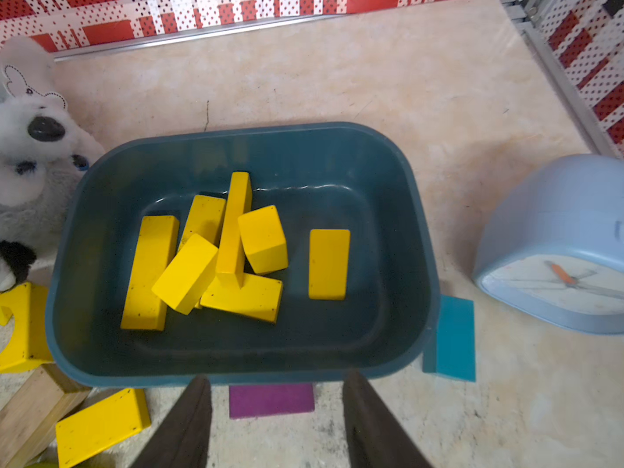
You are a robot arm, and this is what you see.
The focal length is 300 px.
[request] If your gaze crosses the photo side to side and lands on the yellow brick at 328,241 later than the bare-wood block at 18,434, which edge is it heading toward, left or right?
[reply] Right
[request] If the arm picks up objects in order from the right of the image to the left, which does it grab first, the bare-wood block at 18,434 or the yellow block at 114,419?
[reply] The yellow block
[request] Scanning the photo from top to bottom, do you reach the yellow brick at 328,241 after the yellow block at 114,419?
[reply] No
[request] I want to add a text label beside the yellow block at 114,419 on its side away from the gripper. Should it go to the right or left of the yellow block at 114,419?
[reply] Left
